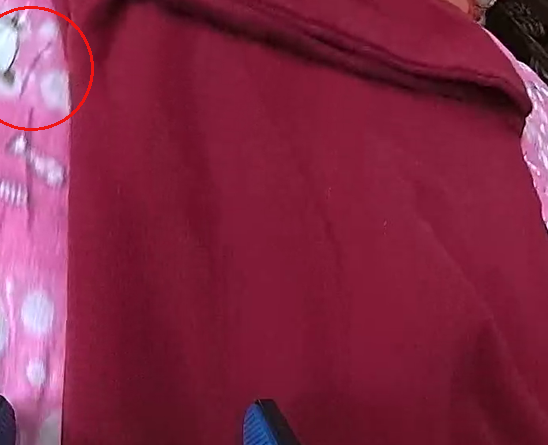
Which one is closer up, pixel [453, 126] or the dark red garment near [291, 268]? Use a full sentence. Between pixel [453, 126] and the dark red garment near [291, 268], the one that comes first in depth is the dark red garment near [291, 268].
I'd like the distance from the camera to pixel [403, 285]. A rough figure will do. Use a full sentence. The distance between the lens and pixel [403, 285] is 20 centimeters.
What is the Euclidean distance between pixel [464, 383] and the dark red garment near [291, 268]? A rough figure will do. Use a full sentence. In the real scene, pixel [464, 383] and the dark red garment near [291, 268] are separated by 9 centimeters, point to point.
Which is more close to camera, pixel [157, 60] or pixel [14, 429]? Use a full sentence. Between pixel [157, 60] and pixel [14, 429], the one closer to the camera is pixel [14, 429].
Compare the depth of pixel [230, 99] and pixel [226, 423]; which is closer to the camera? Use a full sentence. From the camera's viewpoint, the closer of pixel [230, 99] and pixel [226, 423] is pixel [226, 423].
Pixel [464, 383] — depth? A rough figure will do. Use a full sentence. In this image, the depth of pixel [464, 383] is roughly 19 centimeters.
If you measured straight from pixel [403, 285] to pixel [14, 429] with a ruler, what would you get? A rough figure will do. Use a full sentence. Measured in 3D, the distance from pixel [403, 285] to pixel [14, 429] is 16 centimeters.
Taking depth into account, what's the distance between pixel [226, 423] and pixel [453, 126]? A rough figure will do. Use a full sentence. The distance separating pixel [226, 423] and pixel [453, 126] is roughly 28 centimeters.
